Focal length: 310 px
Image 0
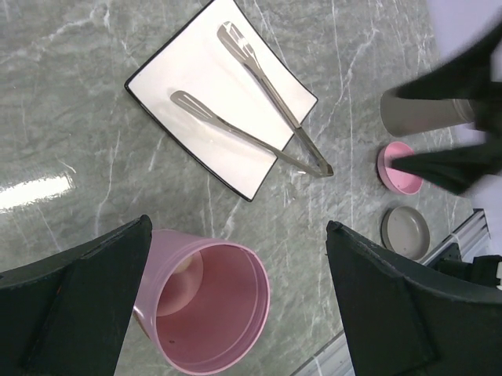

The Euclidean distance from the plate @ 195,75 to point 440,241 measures 68.2cm.
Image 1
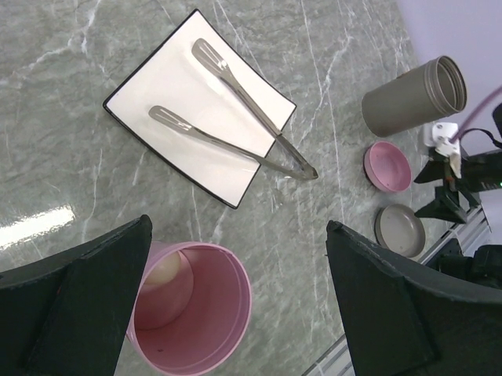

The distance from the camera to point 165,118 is 40.9cm.
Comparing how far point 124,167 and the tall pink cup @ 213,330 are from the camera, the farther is point 124,167.
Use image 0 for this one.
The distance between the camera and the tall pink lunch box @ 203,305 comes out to 35.8cm.
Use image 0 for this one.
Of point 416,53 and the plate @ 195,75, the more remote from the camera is point 416,53.
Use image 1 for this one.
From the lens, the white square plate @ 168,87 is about 41.7cm away.
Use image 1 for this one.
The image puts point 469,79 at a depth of 76.8cm.
